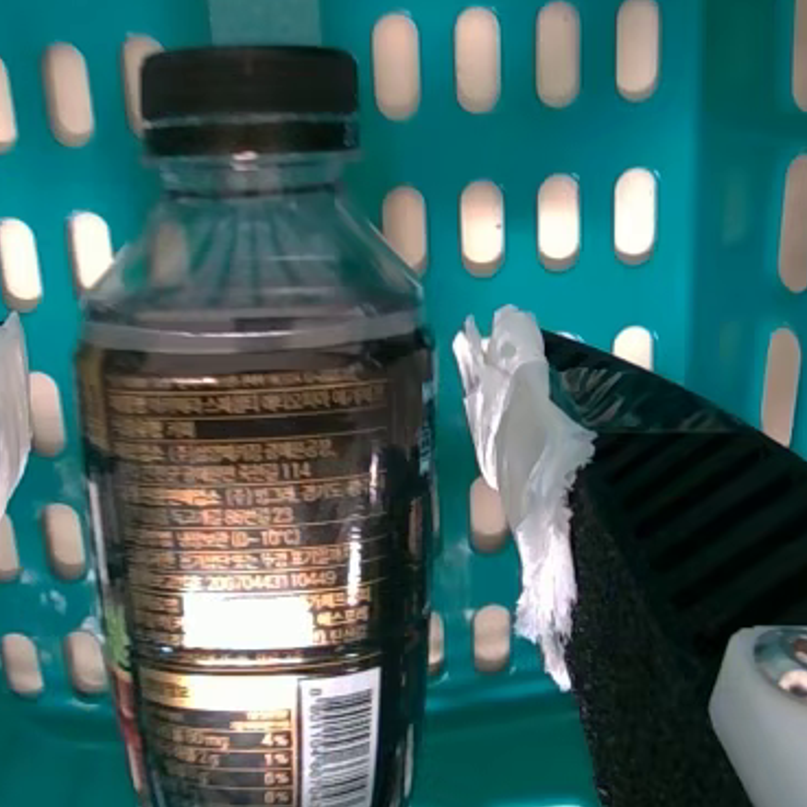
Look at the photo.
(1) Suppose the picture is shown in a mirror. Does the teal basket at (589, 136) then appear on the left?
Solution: yes
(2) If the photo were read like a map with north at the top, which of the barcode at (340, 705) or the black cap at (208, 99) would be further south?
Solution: the barcode
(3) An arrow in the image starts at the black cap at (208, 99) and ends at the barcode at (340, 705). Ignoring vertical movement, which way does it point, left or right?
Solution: right
